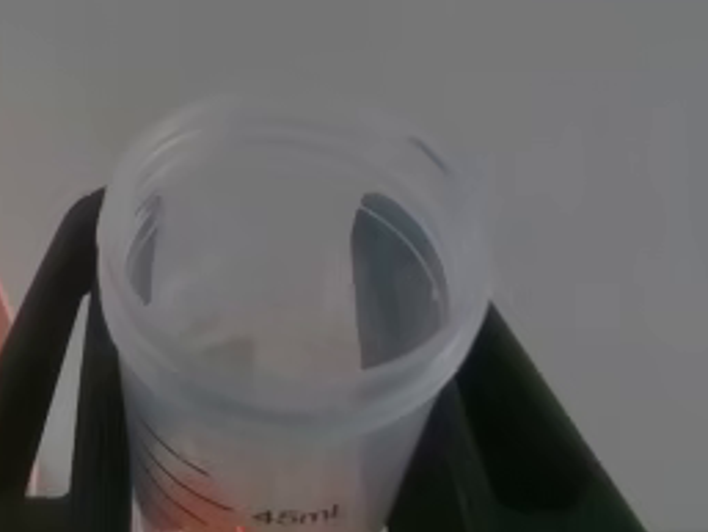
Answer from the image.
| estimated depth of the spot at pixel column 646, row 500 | 14.0 in. |
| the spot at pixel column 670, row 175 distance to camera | 11.7 in. |
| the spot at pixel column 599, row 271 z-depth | 12.3 in. |
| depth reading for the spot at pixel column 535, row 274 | 12.5 in. |
